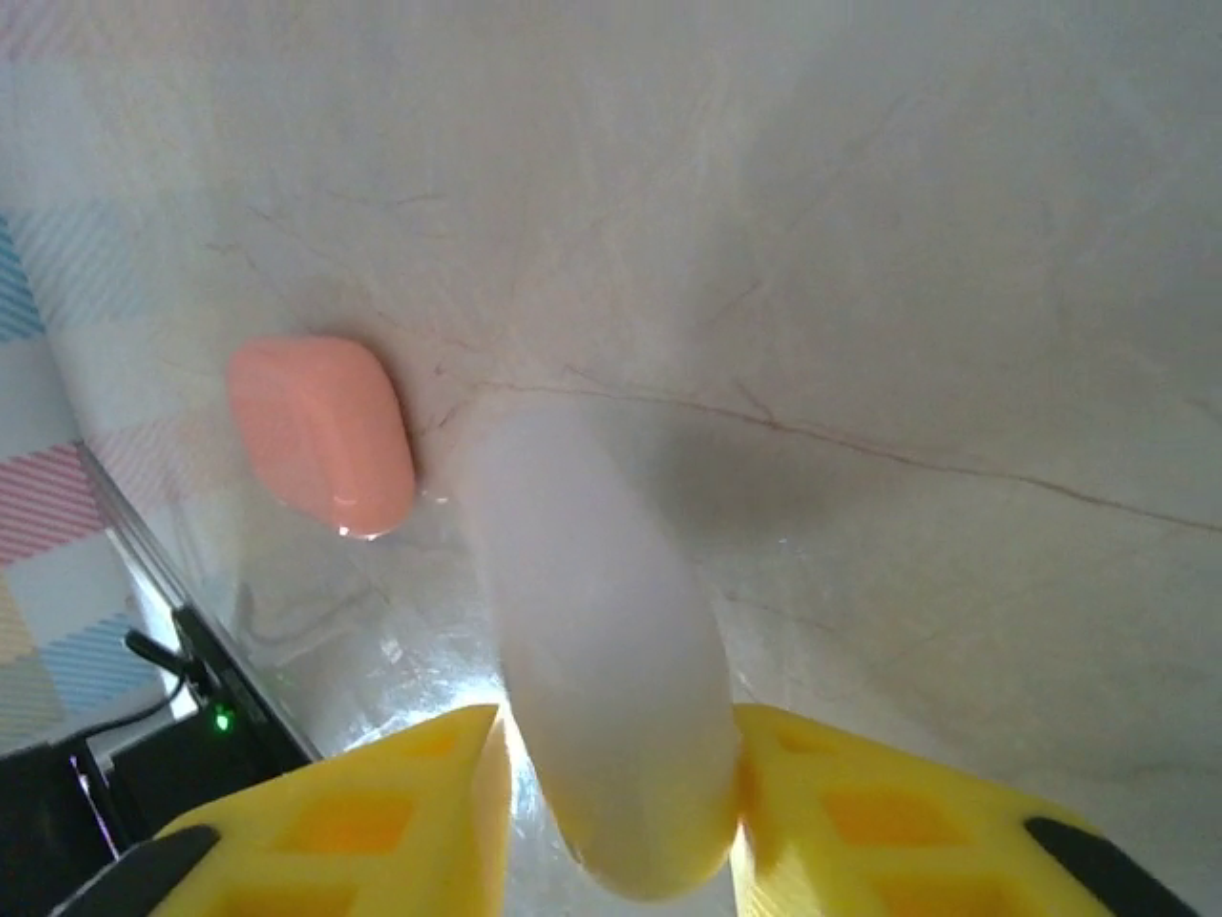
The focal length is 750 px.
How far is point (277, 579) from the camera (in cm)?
28.4
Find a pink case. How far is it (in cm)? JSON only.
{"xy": [312, 400], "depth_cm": 15.6}
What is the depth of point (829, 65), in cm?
7.4
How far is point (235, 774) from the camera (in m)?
0.37
